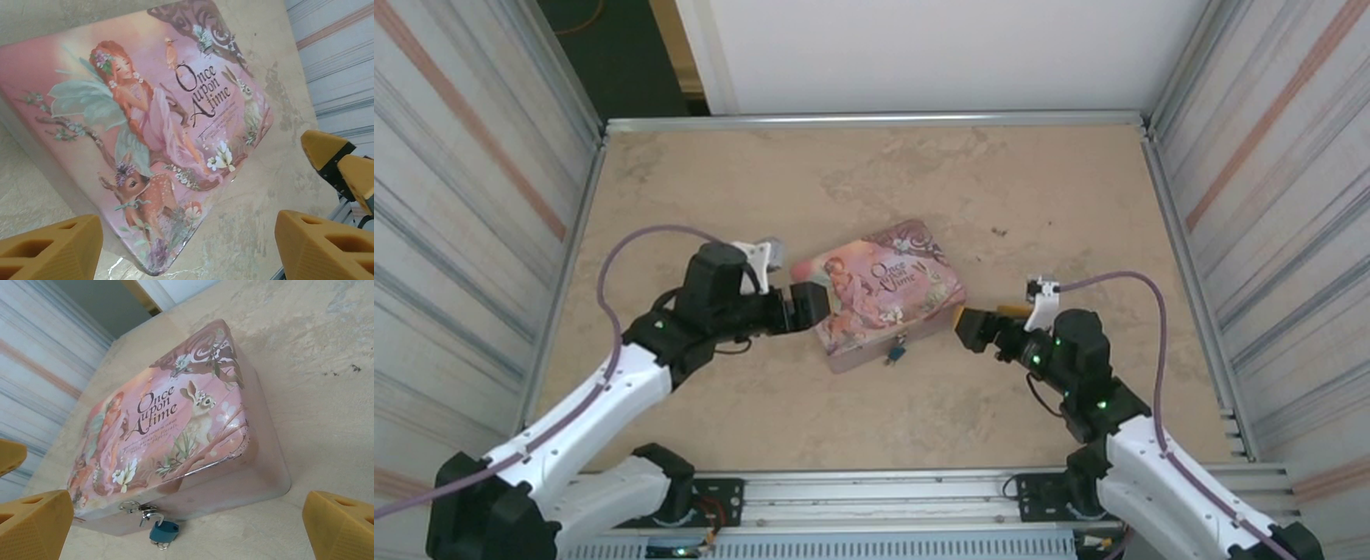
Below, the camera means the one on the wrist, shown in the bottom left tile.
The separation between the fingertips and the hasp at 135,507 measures 4.8 inches.
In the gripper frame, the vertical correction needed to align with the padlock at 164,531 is 4.9 inches down.
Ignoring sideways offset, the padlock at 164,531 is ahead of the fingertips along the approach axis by 3.3 inches.
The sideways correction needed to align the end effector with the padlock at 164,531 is 1.0 inches to the left.
